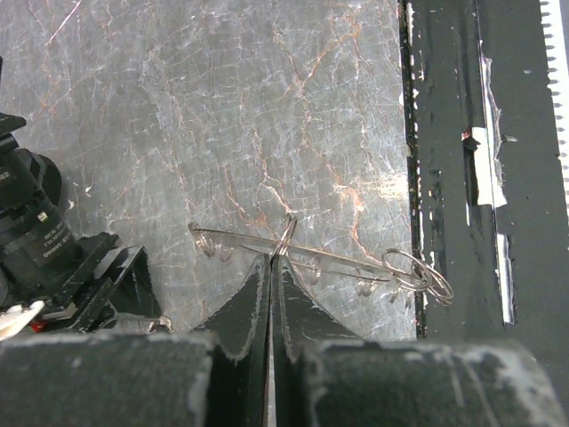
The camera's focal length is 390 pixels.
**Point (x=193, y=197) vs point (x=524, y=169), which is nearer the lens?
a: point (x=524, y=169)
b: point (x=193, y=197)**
a

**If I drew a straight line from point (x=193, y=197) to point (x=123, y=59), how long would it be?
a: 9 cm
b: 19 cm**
b

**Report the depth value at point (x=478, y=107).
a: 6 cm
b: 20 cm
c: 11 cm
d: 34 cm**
d

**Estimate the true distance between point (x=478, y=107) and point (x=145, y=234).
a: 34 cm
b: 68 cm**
a

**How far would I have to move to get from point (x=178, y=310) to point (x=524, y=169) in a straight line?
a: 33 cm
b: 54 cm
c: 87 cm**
a

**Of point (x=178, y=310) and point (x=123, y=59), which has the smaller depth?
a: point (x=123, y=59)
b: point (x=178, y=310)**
b

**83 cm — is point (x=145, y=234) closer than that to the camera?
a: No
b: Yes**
b

